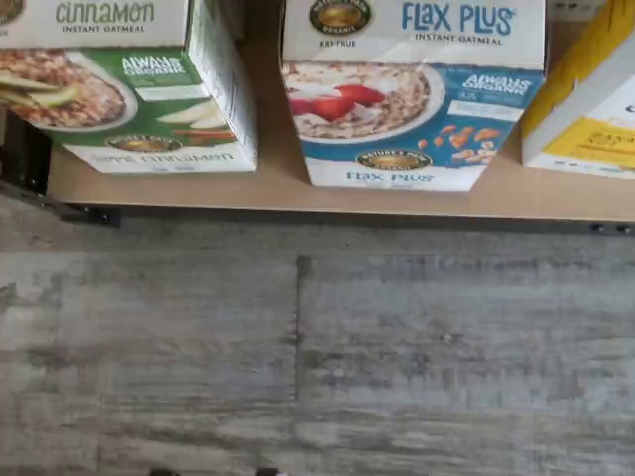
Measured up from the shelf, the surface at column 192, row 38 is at 7.9in.
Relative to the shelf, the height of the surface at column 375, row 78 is 7.6in.
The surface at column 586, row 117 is 4.9in above the shelf.
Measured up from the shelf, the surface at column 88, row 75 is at 7.3in.
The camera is 18.8in above the shelf.
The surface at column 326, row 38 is 8.1in above the shelf.
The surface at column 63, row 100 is 6.2in above the shelf.
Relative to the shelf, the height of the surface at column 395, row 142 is 4.5in.
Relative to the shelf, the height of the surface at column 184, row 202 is 0.0in.
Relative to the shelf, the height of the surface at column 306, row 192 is 0.0in.
